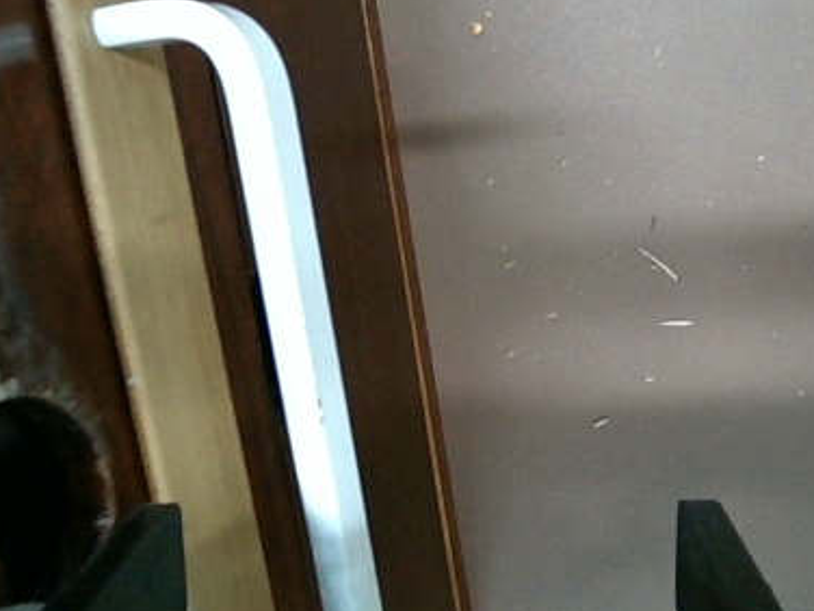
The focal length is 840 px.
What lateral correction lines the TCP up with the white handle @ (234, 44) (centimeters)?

left: 3.5 cm

